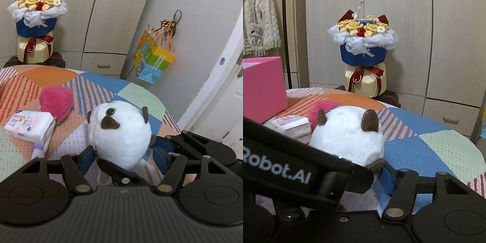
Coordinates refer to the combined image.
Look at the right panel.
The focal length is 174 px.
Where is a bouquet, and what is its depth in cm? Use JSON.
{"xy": [364, 52], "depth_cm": 62.6}
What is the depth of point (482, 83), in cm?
68.8
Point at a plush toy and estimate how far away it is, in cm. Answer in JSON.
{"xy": [347, 138], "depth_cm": 12.2}
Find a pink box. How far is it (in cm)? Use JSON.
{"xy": [247, 90], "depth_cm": 26.4}
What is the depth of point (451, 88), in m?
0.782
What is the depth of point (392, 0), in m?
0.688
